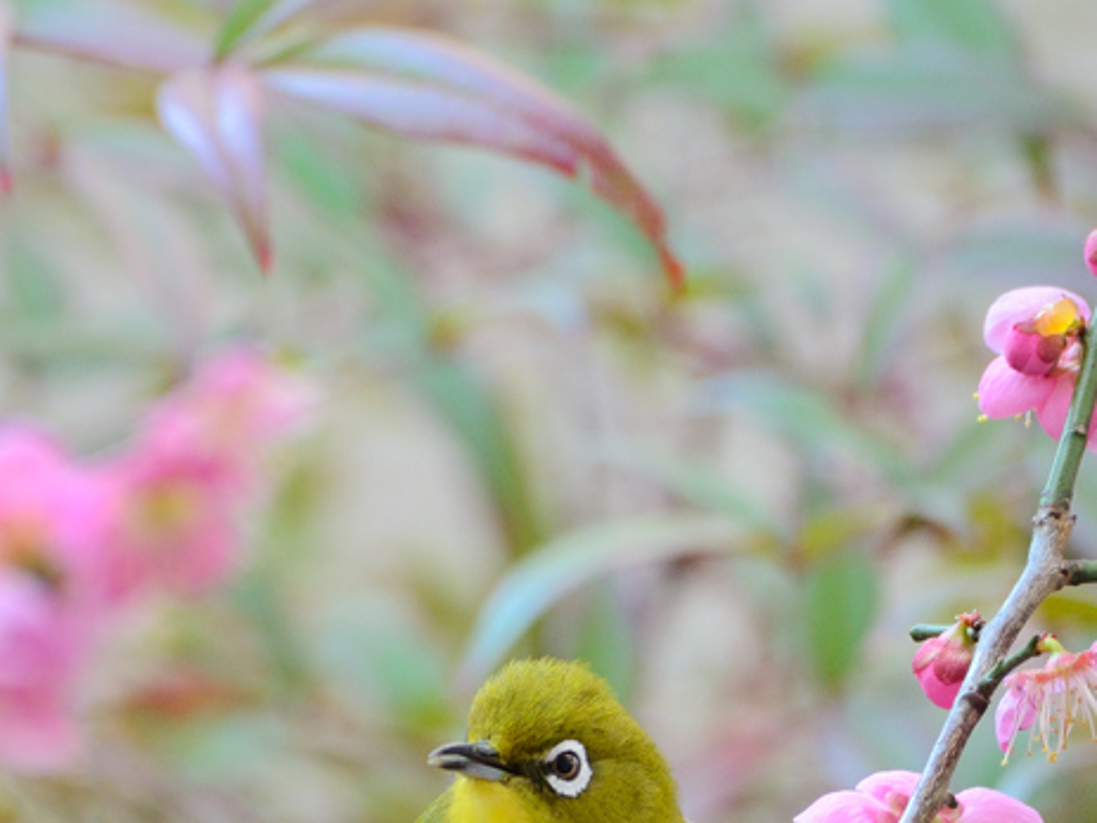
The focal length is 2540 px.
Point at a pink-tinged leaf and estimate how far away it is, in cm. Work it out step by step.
Location: (467, 110)
Opposite edges: (309, 50), (662, 212)
Span in pixels = √((662 - 309)² + (212 - 50)²) = 388 px
Physical span ≈ 5.5 cm
Depth = focal length × physical span / span in pixels = 2540 × 5.5 / 388 = 36.0 cm
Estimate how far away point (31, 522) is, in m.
0.21
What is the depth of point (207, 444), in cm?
22.2
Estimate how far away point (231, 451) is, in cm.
22.3
